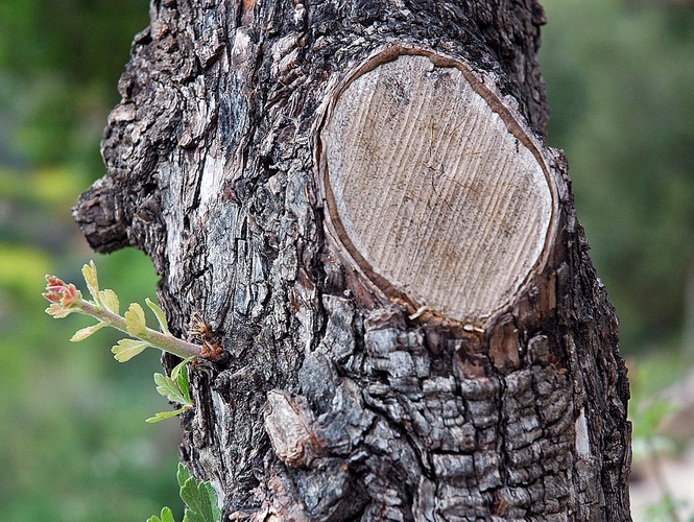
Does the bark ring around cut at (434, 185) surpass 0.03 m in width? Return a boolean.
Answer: true
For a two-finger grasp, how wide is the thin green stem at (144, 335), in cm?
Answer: about 0.4 cm
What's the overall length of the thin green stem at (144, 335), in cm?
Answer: about 3.9 cm
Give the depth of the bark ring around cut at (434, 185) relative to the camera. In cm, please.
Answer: about 31.6 cm
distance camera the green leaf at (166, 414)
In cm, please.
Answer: about 34.0 cm
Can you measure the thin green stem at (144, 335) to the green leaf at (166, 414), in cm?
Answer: about 3.2 cm
